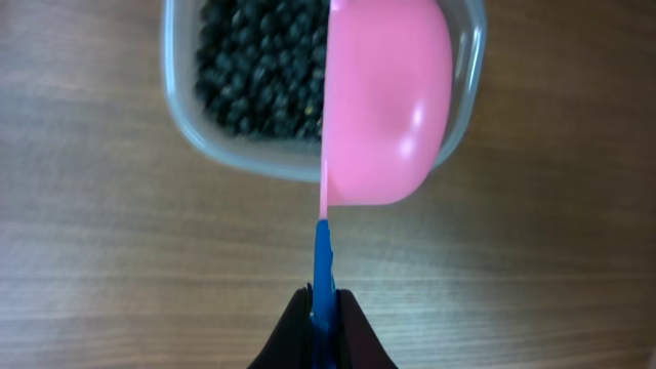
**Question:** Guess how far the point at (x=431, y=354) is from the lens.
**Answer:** about 32.9 centimetres

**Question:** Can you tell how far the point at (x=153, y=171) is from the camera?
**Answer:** about 22.4 centimetres

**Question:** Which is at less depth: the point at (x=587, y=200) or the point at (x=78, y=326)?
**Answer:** the point at (x=78, y=326)

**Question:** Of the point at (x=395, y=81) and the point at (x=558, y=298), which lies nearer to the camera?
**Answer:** the point at (x=395, y=81)

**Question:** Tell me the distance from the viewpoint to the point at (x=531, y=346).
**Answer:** about 36.2 centimetres

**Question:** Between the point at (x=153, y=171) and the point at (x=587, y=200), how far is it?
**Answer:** about 39.2 centimetres

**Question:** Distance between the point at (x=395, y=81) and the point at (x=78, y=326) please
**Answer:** about 28.1 centimetres

